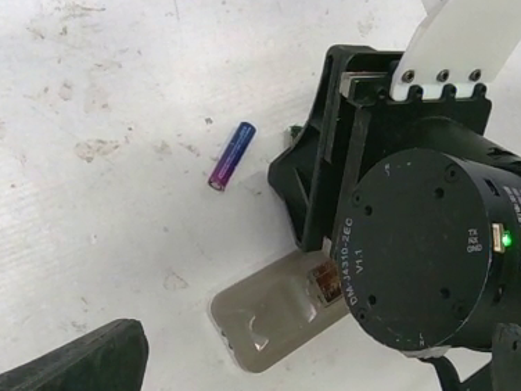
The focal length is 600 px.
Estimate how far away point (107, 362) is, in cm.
12.5
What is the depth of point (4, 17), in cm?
29.6
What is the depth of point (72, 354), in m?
0.116
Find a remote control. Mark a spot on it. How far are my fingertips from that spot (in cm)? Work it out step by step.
Where the fingertips would meet: pixel (316, 333), depth ≈ 14.9 cm
Remote control: pixel (273, 318), depth ≈ 33.1 cm
Ahead = object depth - fingertip depth = 33.1 - 14.9 = 18.2 cm
Right of the fingertips ≈ -3.0 cm
Down from the fingertips ≈ 1.2 cm
Distance = sqrt(ahead^2 + right^2 + down^2) = sqrt(18.2^2 + (-3.0)^2 + 1.2^2) = 18.5 cm
